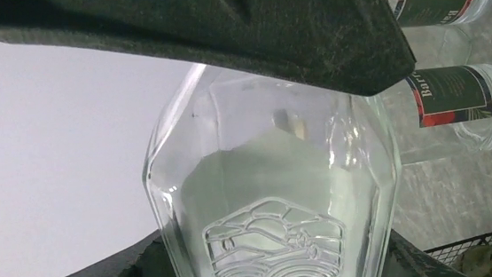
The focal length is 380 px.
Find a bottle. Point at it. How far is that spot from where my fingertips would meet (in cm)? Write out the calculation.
Where the fingertips would meet: at (285, 226), depth ≈ 14.9 cm
Bottle: at (272, 170), depth ≈ 9.0 cm
Ahead = object depth − fingertip depth = 9.0 − 14.9 = -5.9 cm
Right of the fingertips ≈ -0.1 cm
Down from the fingertips ≈ -2.0 cm
Straight-line distance = √(ahead² + right² + down²) = √((-5.9)² + (-0.1)² + (-2.0)²) = 6.2 cm
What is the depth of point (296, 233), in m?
0.096
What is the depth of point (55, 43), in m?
0.067
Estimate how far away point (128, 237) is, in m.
0.622
